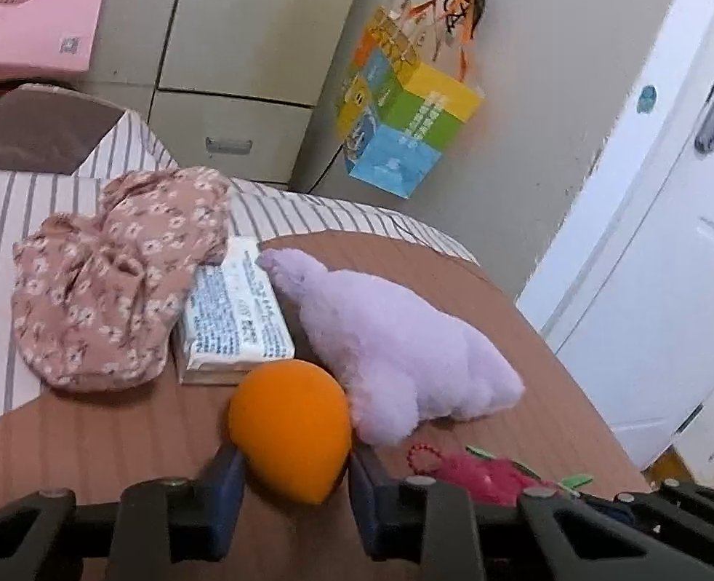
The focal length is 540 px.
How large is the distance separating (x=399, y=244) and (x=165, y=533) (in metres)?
0.30

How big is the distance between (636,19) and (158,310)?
0.62m

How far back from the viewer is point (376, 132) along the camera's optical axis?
71.2 cm

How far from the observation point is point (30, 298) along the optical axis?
0.534 ft

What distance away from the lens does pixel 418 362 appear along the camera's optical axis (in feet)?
0.61

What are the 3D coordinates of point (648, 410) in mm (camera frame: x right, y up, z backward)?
(668, -256, -1084)

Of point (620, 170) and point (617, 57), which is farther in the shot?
point (620, 170)

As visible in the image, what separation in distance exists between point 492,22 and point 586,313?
1.440ft

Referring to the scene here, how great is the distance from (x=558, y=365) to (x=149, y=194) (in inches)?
10.25

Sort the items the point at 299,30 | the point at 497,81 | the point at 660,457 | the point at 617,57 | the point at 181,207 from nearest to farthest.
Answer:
the point at 181,207
the point at 617,57
the point at 497,81
the point at 299,30
the point at 660,457

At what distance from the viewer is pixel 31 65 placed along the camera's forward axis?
60.9 cm

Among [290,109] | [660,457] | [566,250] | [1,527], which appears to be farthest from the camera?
[660,457]

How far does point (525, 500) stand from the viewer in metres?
0.09

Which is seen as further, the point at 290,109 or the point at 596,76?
the point at 290,109

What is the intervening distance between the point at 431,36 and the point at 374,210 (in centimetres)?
44.6

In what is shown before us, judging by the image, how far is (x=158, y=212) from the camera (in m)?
0.17

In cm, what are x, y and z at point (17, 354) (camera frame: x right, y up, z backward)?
(-12.1, -2.1, -16.6)

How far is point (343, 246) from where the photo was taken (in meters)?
0.33

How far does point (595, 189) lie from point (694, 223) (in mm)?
262

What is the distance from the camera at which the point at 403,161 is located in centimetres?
74.2

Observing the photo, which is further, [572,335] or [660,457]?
[660,457]

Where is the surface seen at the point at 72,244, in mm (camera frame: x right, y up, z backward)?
(-98, 17, -170)

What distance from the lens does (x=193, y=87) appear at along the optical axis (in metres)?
0.94
